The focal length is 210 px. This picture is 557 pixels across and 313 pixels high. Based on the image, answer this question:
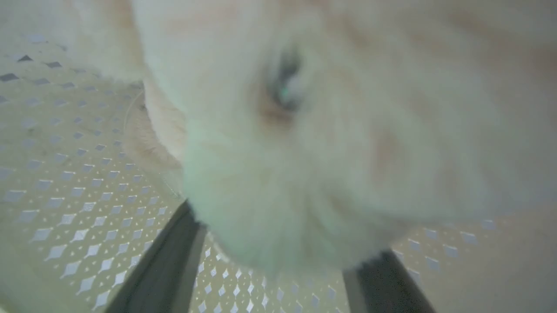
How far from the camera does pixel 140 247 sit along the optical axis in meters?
0.159

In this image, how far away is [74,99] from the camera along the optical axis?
0.140m

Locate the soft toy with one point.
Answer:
(348,130)

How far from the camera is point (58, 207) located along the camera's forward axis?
124mm

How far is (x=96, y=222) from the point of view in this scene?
14.2 centimetres

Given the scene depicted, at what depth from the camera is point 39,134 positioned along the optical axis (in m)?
0.123

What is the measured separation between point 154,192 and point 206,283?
0.093 m

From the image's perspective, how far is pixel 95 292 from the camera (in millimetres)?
120

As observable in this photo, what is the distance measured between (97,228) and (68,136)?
0.066m

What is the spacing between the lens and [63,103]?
0.439 ft

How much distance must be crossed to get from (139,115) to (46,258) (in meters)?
0.122

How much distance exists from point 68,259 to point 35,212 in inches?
1.28

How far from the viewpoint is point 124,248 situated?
0.489 ft

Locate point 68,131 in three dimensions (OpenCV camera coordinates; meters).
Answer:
(-0.139, -0.013, 0.140)

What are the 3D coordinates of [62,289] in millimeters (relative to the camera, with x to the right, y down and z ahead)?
(-113, 75, 108)
